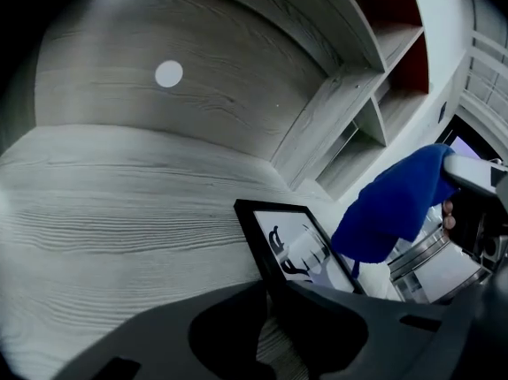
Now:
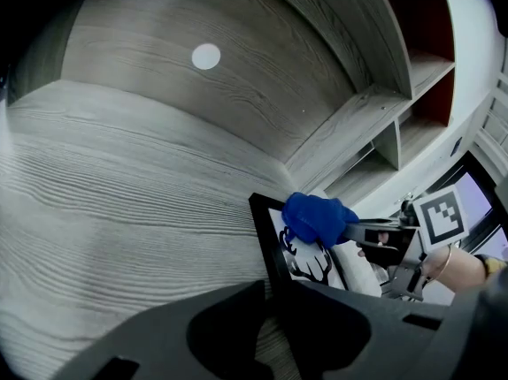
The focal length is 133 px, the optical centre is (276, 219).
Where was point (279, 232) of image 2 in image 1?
[268, 234]
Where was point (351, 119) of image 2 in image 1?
[327, 104]
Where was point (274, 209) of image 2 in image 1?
[261, 211]
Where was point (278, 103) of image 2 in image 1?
[250, 104]
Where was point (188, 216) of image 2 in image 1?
[177, 235]
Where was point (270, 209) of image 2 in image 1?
[256, 212]
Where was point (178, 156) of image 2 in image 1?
[159, 179]
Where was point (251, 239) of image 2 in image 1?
[241, 246]
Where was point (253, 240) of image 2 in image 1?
[243, 246]
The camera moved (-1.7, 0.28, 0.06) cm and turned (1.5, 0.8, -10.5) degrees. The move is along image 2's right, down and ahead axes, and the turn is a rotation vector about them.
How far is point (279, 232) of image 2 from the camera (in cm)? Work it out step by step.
In image 1: (268, 234)
Lens distortion: small
Without the rotation = (268, 234) rotated by (-1.5, -0.8, 10.5) degrees = (263, 236)
Disparity in x = 263 − 279 = -16 px
Pixels from centre = 263 − 276 = -13 px
Depth = (focal length × move right − pixels from centre × move ahead) ÷ disparity = (133 × (-1.7) − (-13) × 0.06) ÷ (-16) = (-226.1 − (-0.78)) ÷ (-16) = -225.32 ÷ (-16) = 14.1 cm
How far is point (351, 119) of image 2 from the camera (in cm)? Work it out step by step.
In image 1: (327, 104)
Lens distortion: too large to triangulate
Depth ≈ 23.9 cm
